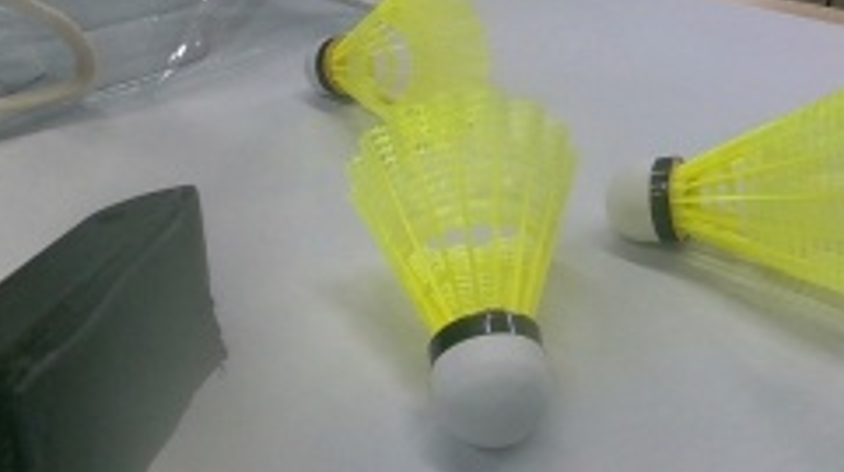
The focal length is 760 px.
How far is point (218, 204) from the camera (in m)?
0.264
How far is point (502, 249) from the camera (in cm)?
18.4
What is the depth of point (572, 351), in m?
0.200
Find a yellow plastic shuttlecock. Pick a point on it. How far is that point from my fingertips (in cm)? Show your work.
Where the fingertips would meet: pixel (553, 207), depth ≈ 11.2 cm
Yellow plastic shuttlecock: pixel (464, 166), depth ≈ 19.0 cm
Forward = object depth - fingertip depth = 19.0 - 11.2 = 7.8 cm
Right of the fingertips ≈ -1.6 cm
Down from the fingertips ≈ -0.6 cm
Distance = sqrt(forward^2 + right^2 + down^2) = sqrt(7.8^2 + (-1.6)^2 + (-0.6)^2) = 8.0 cm
